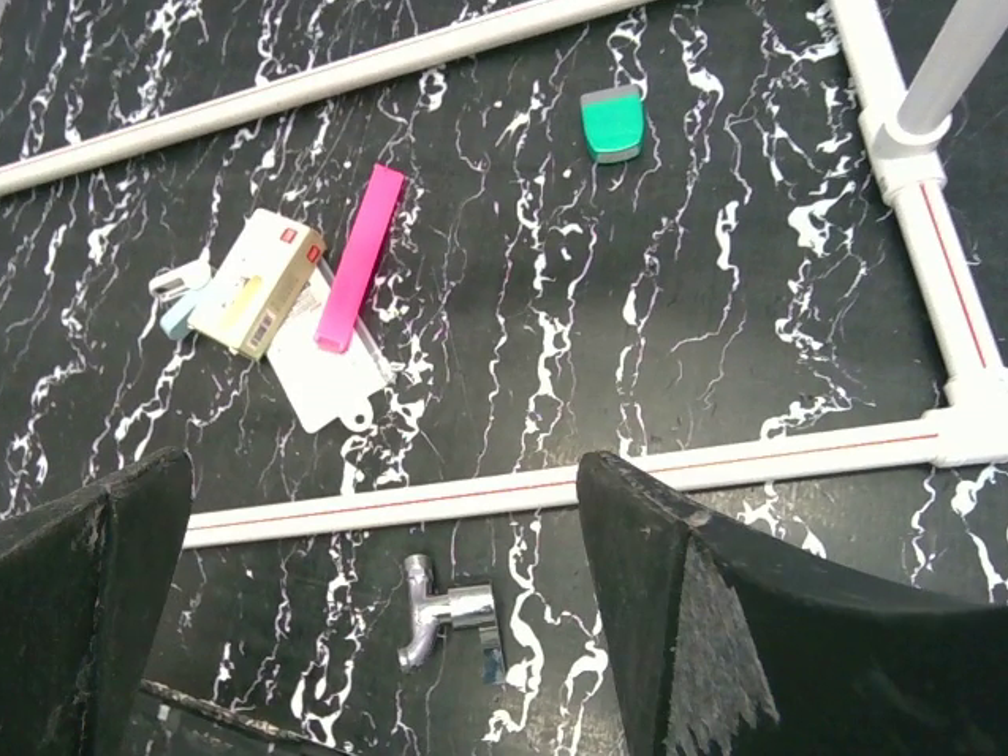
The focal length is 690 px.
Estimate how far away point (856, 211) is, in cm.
45.5
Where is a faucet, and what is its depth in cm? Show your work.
Pixel: (464, 606)
Edges: (410, 616), (495, 621)
Span in the image = sqrt((495 - 410)^2 + (621 - 616)^2) = 85 px
Real span ≈ 5.5 cm
Distance = focal length * real span / span in the image = 690 * 5.5 / 85 = 44.6 cm
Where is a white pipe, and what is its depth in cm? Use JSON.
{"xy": [917, 114], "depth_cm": 39.6}
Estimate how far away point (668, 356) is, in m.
0.47
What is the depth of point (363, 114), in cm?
60.0
